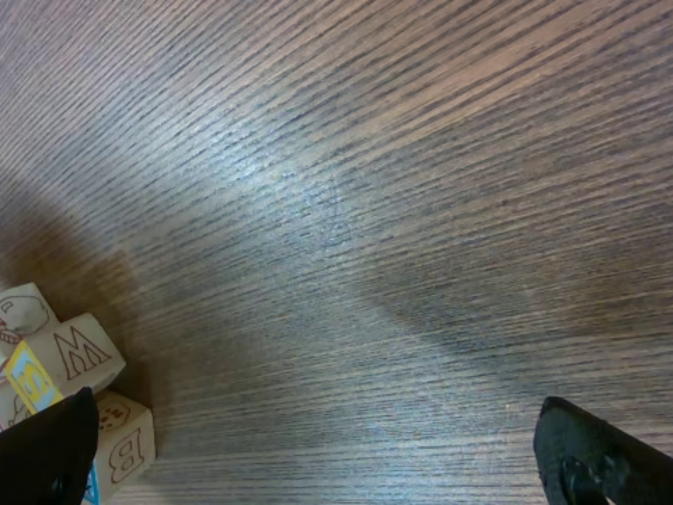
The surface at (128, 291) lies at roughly 18.1 cm from the camera.
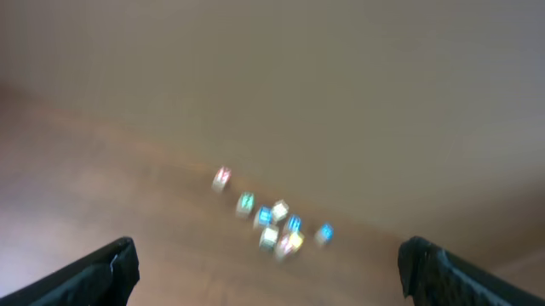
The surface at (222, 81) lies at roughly 57.0 cm from the camera.
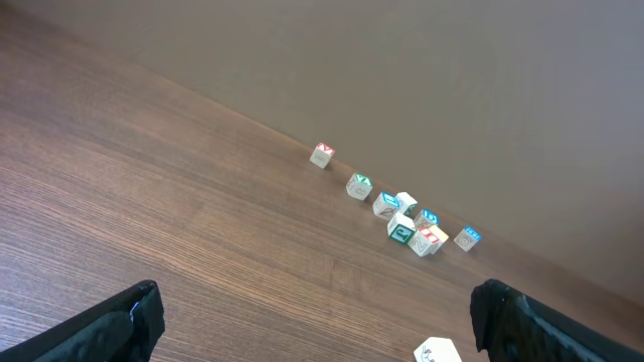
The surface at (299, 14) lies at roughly 51.9 cm from the camera.
